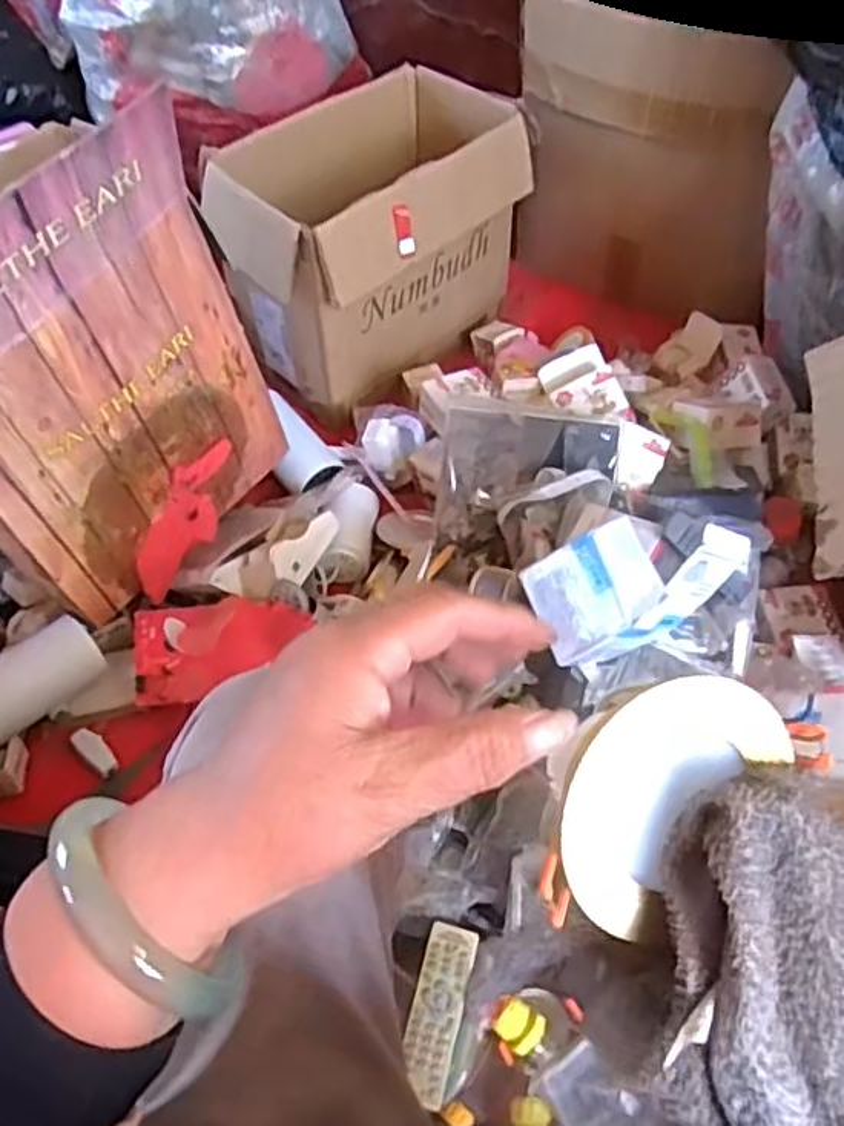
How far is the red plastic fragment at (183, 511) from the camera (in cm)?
92.2
